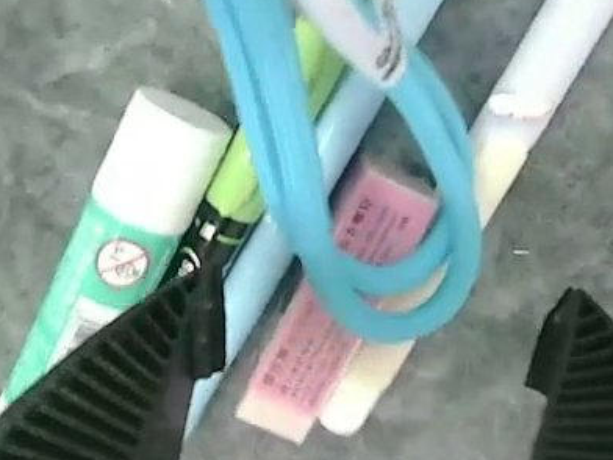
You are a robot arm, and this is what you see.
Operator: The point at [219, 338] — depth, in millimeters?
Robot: approx. 125 mm
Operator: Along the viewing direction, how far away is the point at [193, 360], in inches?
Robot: approx. 4.8 in
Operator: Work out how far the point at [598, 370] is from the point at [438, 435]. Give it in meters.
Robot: approx. 0.070 m
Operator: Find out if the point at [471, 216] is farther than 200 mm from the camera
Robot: no
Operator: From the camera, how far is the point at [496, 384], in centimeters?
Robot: approx. 16.7 cm
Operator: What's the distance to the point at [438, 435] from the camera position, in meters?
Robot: approx. 0.171 m
